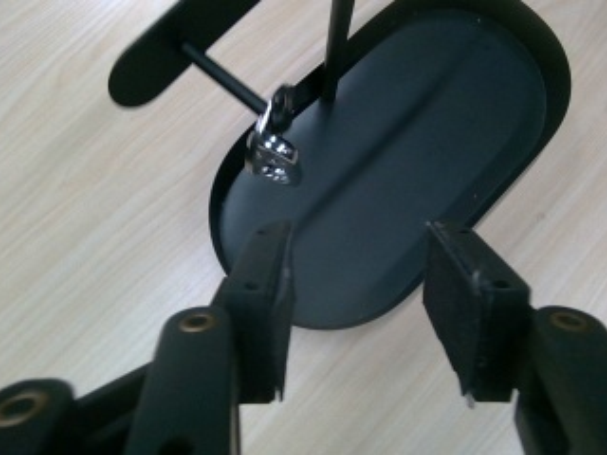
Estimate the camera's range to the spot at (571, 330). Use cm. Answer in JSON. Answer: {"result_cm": 6.4}
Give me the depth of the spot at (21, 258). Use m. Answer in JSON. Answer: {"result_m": 0.291}
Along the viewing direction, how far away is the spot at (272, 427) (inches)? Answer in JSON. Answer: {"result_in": 10.5}
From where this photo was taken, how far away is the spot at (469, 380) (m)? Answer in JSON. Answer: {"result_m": 0.077}
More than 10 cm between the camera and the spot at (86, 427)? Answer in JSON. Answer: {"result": false}
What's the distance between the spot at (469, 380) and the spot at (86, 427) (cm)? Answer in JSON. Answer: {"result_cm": 6.5}
